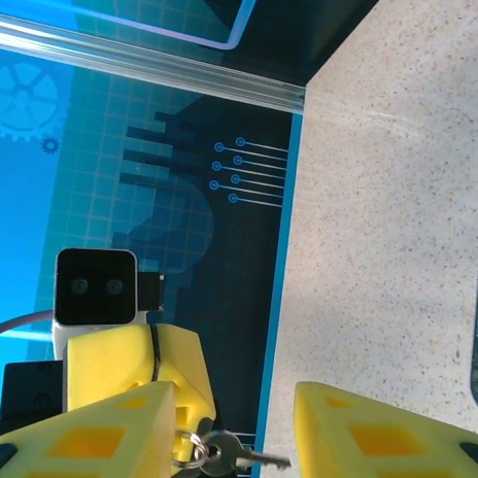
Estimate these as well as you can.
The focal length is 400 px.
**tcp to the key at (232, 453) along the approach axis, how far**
About 1.2 cm.

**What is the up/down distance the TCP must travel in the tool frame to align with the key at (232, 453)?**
A correction of 3.5 cm down.

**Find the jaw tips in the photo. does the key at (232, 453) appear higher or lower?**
The key at (232, 453) is lower in the photo.

